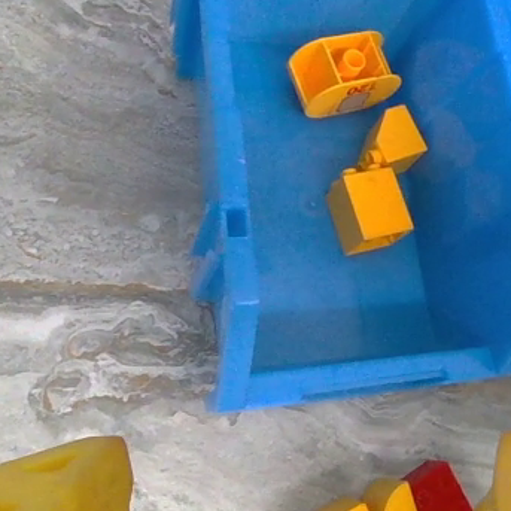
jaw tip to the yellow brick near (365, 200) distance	24.2 centimeters
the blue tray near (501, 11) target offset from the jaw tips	right by 9.5 centimeters, up by 5.3 centimeters and forward by 24.5 centimeters
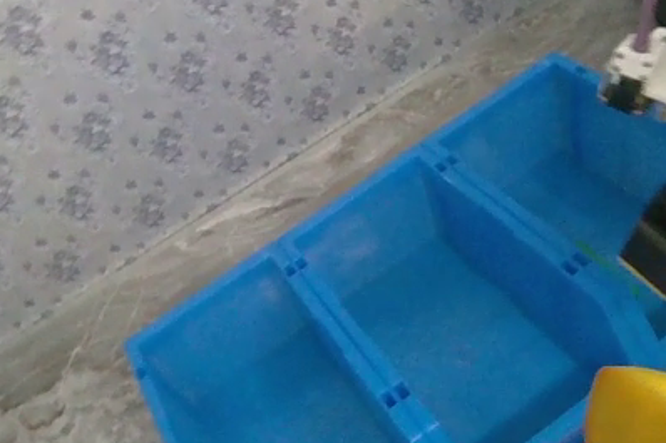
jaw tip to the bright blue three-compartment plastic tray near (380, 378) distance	37.6 centimeters
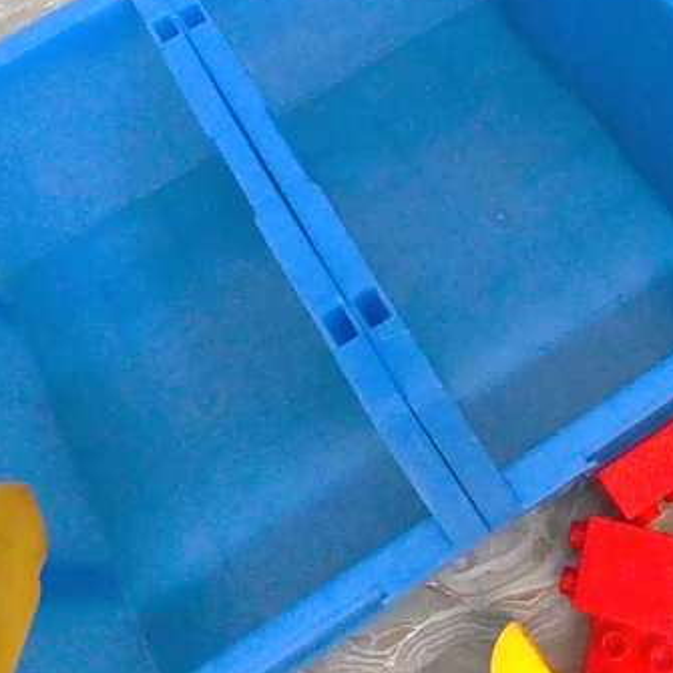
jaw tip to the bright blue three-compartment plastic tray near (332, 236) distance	15.6 centimeters
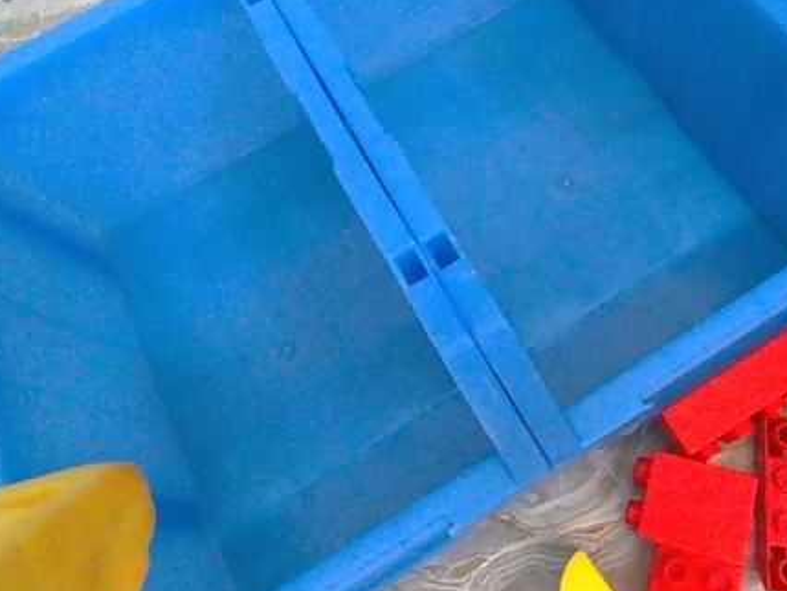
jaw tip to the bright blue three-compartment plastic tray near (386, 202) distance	15.0 centimeters
